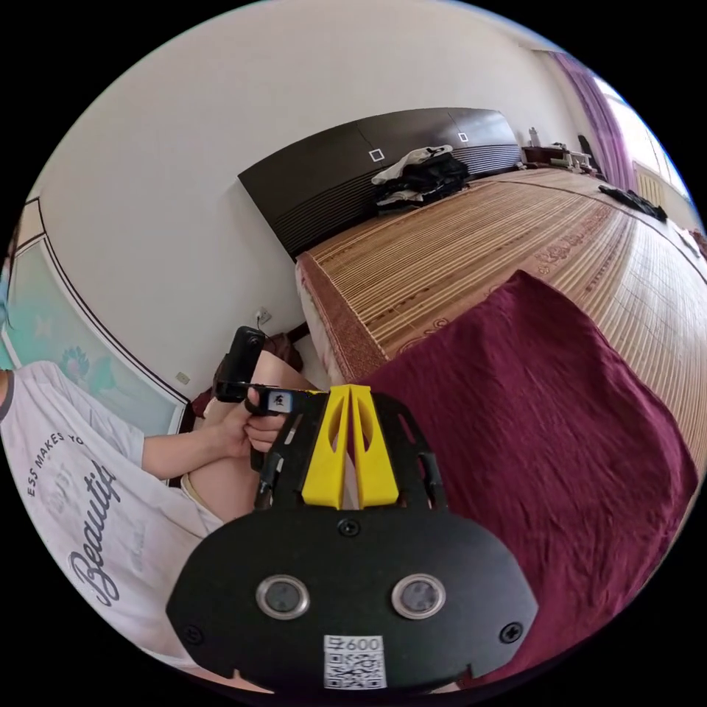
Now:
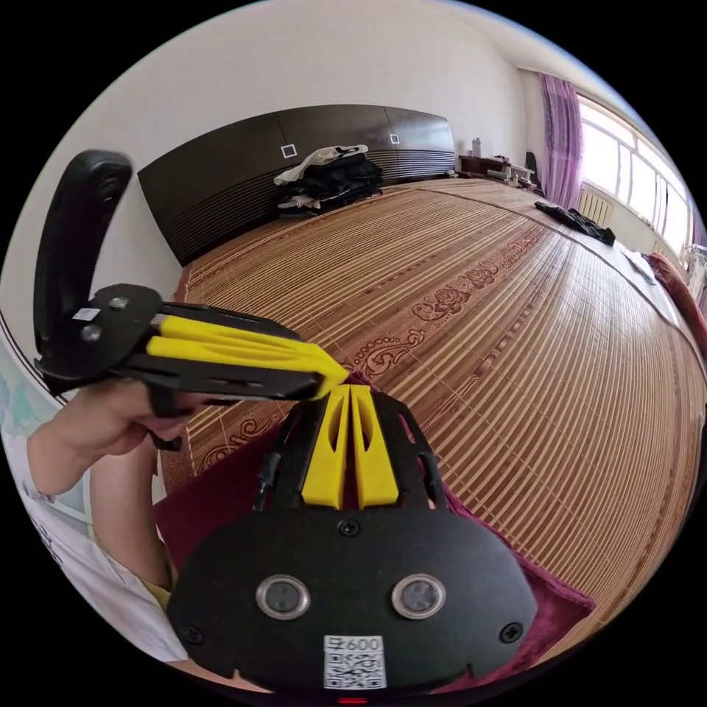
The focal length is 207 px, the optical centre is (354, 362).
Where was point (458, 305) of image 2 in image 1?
[563, 256]
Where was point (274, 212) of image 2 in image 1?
[372, 210]
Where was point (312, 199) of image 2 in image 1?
[416, 193]
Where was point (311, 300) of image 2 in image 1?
[455, 256]
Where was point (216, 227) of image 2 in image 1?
[323, 223]
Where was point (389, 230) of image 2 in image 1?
[492, 213]
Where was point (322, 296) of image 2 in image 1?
[463, 253]
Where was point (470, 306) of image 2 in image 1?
[571, 256]
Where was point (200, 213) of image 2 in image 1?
[307, 211]
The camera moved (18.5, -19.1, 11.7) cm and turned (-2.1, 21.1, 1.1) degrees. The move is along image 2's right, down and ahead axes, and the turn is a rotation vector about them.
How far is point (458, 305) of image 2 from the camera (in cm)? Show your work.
Match in image 1: (563, 256)
Lens distortion: too large to triangulate
Depth ≈ 37.3 cm
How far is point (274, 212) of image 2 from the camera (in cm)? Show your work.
Match in image 1: (372, 210)
Lens distortion: too large to triangulate
Depth ≈ 105.1 cm
